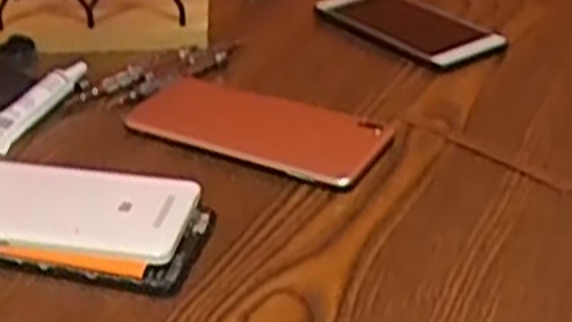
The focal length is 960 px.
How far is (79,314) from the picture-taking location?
44.4 cm

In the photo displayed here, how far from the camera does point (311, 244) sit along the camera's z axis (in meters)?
0.499

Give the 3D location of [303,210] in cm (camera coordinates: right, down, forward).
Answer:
(0.9, 2.7, 52.7)

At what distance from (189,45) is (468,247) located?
0.933ft

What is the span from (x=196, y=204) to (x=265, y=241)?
44 millimetres

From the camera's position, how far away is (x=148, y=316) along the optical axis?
1.455 feet

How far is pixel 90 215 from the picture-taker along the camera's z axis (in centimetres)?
48.2

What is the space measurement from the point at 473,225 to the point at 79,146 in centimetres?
24.0

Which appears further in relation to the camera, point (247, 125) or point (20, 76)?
point (20, 76)

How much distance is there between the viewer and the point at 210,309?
1.468 feet

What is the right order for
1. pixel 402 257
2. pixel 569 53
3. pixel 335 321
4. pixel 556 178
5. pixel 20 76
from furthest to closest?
pixel 569 53, pixel 20 76, pixel 556 178, pixel 402 257, pixel 335 321

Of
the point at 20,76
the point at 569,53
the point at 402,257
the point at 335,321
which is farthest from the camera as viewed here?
the point at 569,53

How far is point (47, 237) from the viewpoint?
469mm

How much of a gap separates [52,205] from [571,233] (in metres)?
0.271

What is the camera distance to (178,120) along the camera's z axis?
59.8cm

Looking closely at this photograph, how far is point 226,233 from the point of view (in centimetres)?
50.0

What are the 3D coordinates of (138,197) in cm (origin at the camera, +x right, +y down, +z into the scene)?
(-7.7, 1.9, 50.1)

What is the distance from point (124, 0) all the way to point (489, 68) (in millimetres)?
270

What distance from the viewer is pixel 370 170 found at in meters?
0.551

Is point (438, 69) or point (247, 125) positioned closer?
point (247, 125)

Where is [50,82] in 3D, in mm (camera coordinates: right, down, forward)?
(-152, -51, 611)

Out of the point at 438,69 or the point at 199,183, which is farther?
the point at 438,69

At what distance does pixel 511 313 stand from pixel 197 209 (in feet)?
0.545
